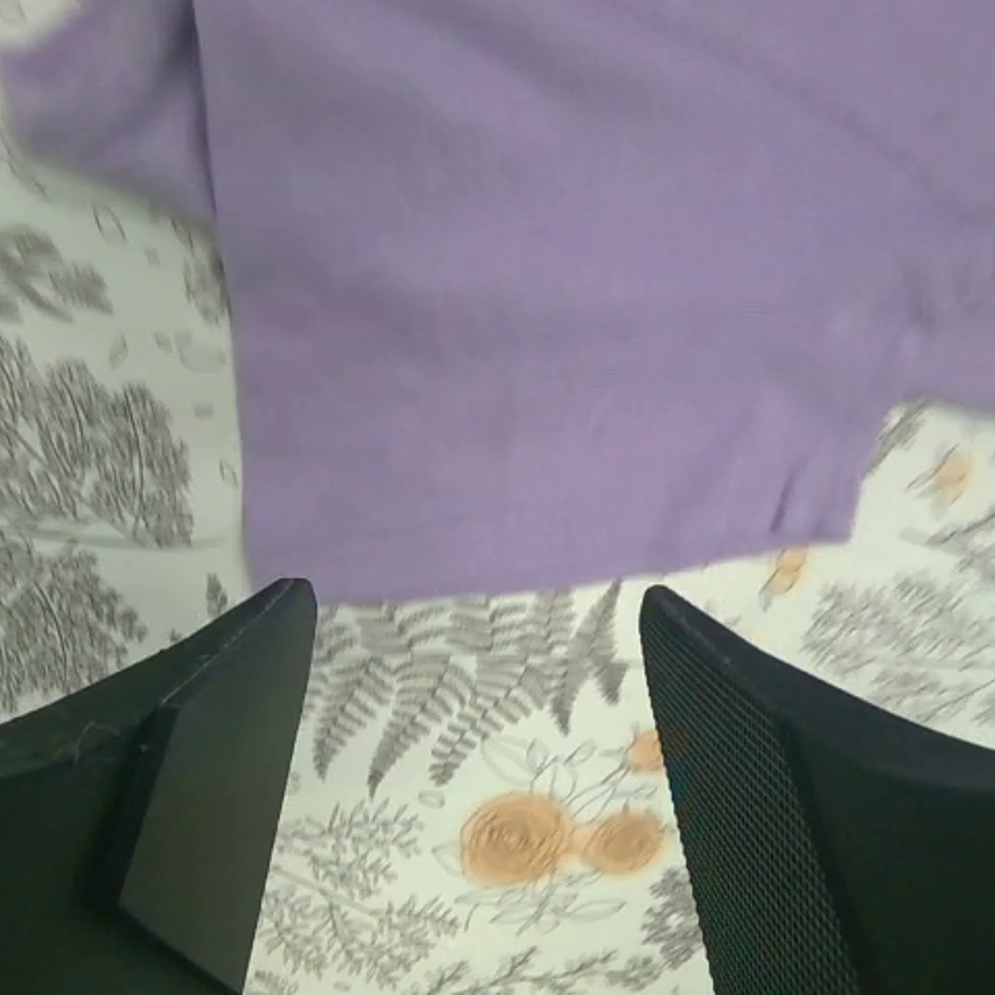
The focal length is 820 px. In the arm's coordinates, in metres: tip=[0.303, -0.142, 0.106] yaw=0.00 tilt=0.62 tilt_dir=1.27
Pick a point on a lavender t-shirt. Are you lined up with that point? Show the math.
Lavender t-shirt: at (591, 285)
Going straight down, the gripper lands at: (407, 480)
Gap right in the picture ≈ 0.052 m
Gap up in the picture ≈ 0.055 m
Picture right, in the arm's axes = (cos(yaw), sin(yaw)) = (cos(0.00), sin(0.00)) = (1.000, 0.000)
Picture up, in the arm's axes = (-sin(yaw), cos(yaw)) = (0.000, 1.000)
Move = gap right × picture right + gap up × picture up = 0.052 × (1.000, 0.000) + 0.055 × (0.000, 1.000) = (0.052, 0.055) m
Target = tip + move = (0.303, -0.142) + (0.052, 0.055) = (0.355, -0.087) m
Distance to move = √(0.052² + 0.055²) = 0.076 m
Lined up (within 0.02 m)? 0.076 ≥ 0.02, so no
